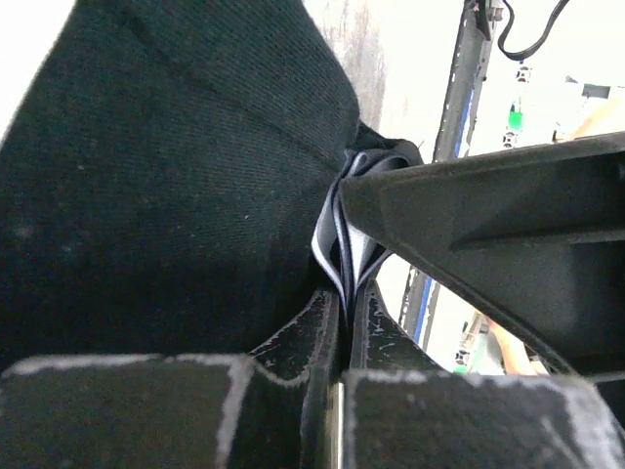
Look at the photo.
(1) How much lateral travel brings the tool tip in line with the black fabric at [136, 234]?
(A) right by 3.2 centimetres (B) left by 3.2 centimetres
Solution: B
